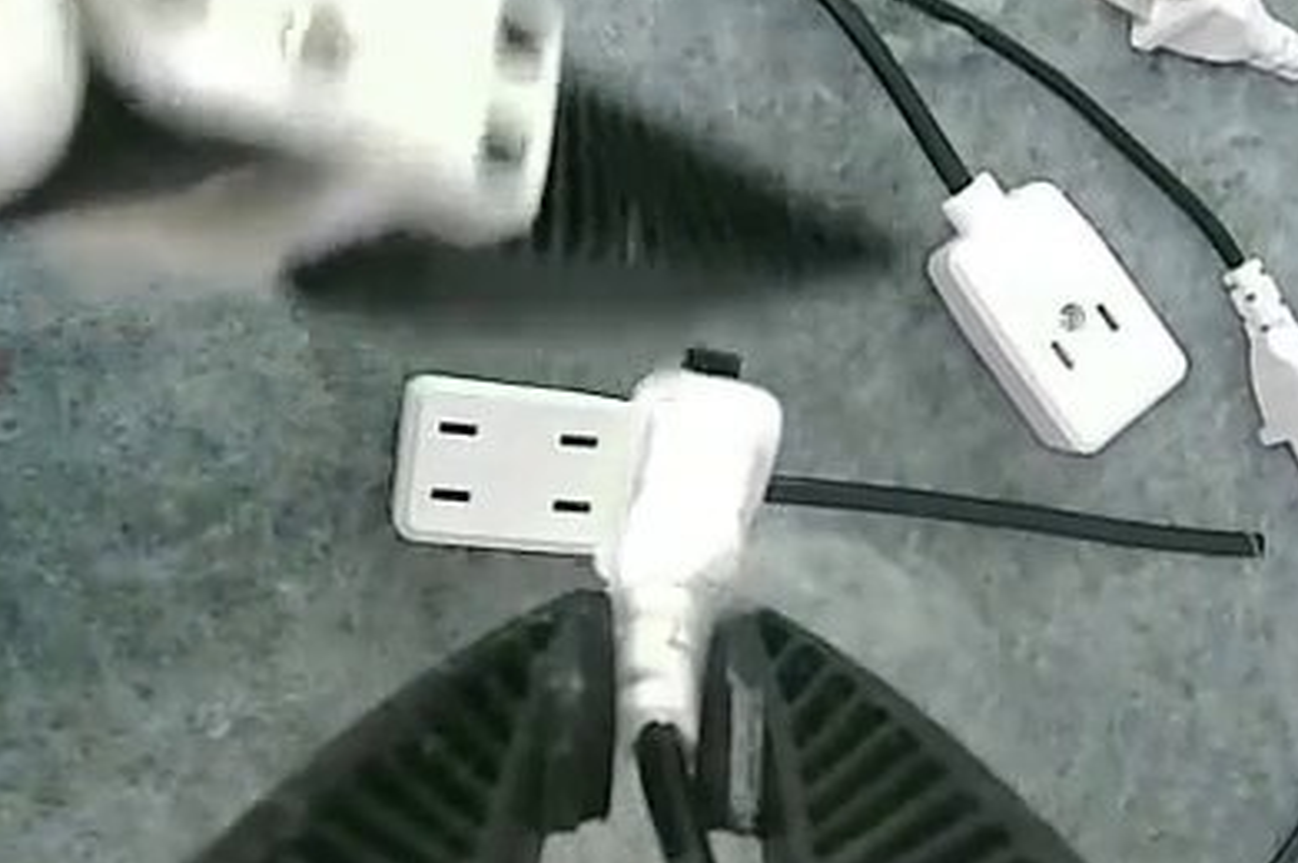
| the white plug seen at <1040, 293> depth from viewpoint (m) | 0.294 |
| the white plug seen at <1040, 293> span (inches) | 2.2 |
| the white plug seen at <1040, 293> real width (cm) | 3.2 |
